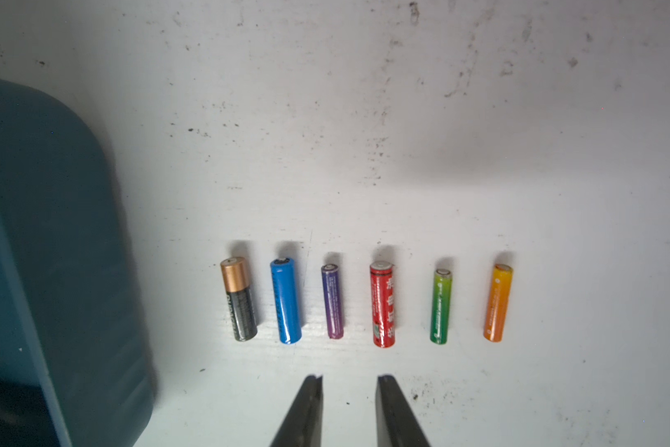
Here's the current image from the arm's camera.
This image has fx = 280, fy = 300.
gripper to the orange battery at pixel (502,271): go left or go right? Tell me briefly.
Looks like right.
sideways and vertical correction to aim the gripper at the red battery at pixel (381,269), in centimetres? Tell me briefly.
2.1 cm to the right and 0.2 cm up, roughly.
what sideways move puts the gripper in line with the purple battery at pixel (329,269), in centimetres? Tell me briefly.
0.8 cm to the left or so.
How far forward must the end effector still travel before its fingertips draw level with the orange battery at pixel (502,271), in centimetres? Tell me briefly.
6.8 cm in the pointing direction.
